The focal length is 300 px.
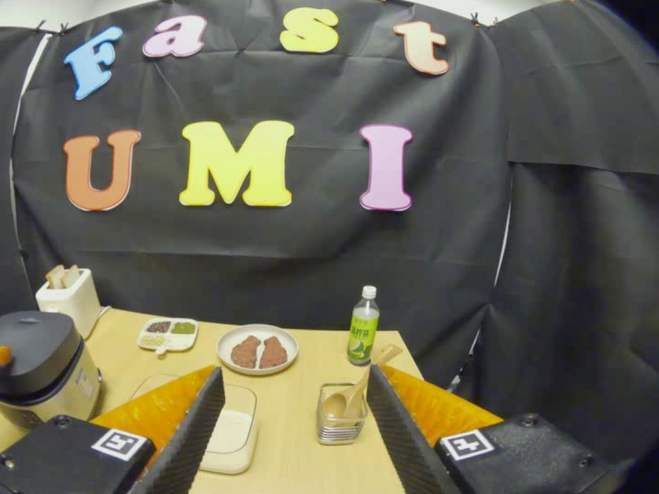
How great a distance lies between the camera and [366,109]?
0.879 m

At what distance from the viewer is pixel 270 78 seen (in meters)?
0.812

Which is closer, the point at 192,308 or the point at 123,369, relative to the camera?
the point at 123,369

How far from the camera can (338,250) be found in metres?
0.940

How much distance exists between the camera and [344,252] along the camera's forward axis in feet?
3.099

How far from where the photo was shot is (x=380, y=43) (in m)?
0.829

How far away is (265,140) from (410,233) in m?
0.573

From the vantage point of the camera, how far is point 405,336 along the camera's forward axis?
3.267ft

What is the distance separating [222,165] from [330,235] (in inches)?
16.63

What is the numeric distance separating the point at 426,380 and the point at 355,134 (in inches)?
42.77

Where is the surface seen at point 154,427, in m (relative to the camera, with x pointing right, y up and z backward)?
(-0.058, -0.072, -0.070)

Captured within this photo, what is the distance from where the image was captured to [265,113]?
841 mm

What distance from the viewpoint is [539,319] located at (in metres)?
0.749

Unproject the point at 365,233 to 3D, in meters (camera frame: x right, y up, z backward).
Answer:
(0.115, 0.048, -0.938)

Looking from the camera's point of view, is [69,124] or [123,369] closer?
[123,369]

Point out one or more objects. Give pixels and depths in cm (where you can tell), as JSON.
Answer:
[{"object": "wooden spoon", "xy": [358, 384]}, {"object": "cooker", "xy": [35, 365]}, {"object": "rice container", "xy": [230, 430], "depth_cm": 39.8}, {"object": "wire chopstick holder", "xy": [338, 416]}]

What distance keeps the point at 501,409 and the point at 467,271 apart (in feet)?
2.005

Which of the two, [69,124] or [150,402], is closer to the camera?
[150,402]
